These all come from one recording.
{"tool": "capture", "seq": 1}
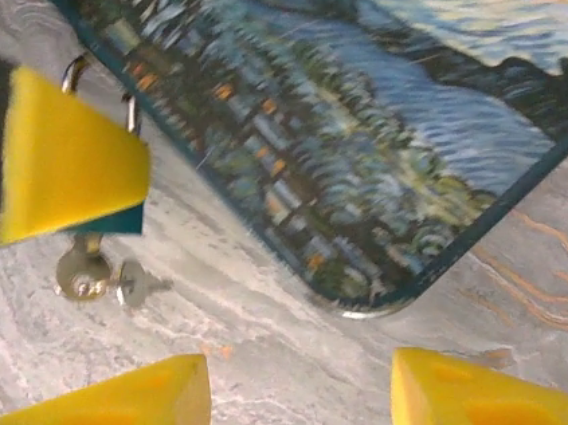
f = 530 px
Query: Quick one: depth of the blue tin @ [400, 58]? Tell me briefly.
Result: Looks like 9.5 centimetres.
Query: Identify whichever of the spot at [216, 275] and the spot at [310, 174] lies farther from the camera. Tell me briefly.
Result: It's the spot at [216, 275].
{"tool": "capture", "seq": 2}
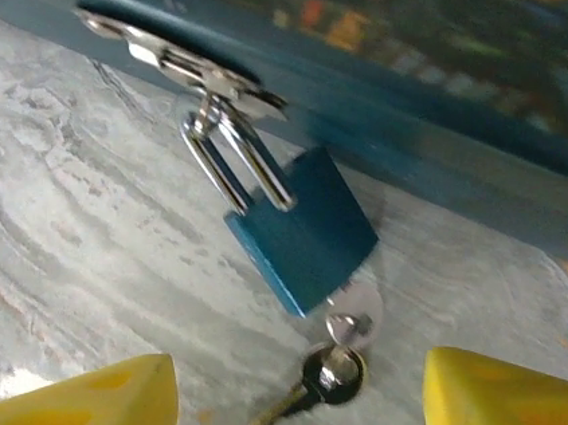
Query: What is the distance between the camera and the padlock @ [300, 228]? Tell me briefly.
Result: I'd say 10.1 centimetres.
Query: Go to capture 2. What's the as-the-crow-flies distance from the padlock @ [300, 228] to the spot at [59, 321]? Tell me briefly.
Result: Around 6.5 centimetres, point to point.
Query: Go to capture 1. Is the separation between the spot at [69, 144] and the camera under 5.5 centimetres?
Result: No.
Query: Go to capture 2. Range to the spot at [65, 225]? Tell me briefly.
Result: Depth: 12.6 centimetres.
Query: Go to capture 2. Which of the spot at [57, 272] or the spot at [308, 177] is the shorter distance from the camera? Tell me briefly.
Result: Pretty sure it's the spot at [308, 177].
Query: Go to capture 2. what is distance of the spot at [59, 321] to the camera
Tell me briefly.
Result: About 12.5 centimetres.
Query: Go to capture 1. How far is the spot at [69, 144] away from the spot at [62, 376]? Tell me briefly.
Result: Approximately 11.5 centimetres.
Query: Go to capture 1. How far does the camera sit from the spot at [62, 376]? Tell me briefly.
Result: Its depth is about 19.2 centimetres.
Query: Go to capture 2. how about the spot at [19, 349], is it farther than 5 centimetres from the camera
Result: Yes.
